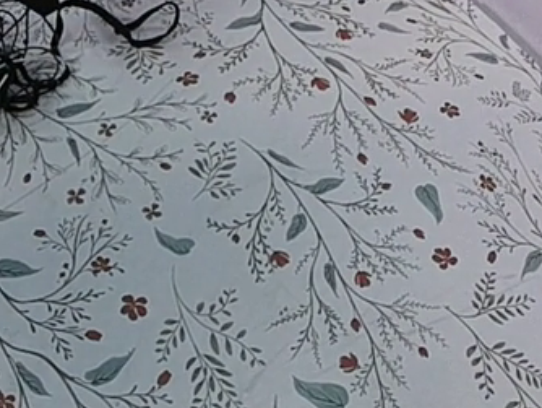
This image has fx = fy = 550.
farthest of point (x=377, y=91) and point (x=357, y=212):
point (x=377, y=91)
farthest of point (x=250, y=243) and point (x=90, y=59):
point (x=90, y=59)
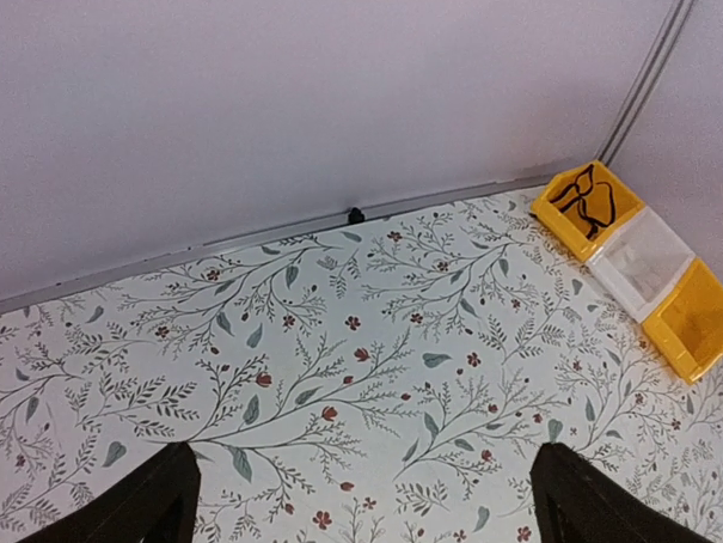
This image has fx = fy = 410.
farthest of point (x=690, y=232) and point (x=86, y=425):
point (x=690, y=232)
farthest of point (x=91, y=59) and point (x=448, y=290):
point (x=448, y=290)
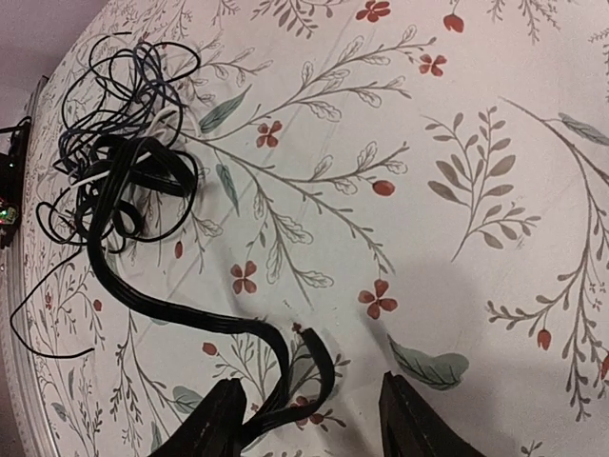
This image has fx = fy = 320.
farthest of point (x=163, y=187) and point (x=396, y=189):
point (x=163, y=187)
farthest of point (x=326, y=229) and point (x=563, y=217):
point (x=326, y=229)
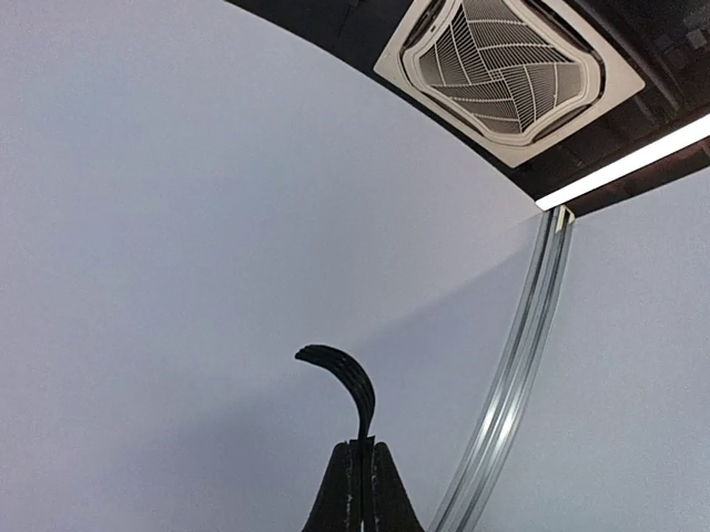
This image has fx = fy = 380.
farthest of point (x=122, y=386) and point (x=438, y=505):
point (x=438, y=505)
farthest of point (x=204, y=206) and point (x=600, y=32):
point (x=600, y=32)
